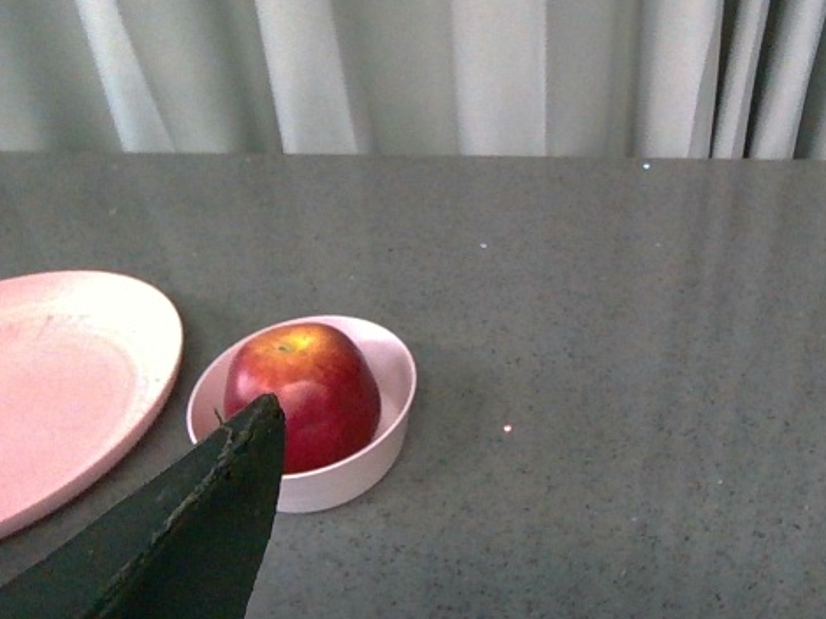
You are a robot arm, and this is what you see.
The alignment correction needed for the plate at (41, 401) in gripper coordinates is 30 cm left and 22 cm down.
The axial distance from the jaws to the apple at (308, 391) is 19 cm.
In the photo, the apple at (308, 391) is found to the left of the gripper.
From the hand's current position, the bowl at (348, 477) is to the left.
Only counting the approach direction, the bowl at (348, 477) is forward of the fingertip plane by 17 cm.
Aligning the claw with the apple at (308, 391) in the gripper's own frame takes 11 cm left and 16 cm down.
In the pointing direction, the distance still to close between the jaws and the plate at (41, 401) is 25 cm.
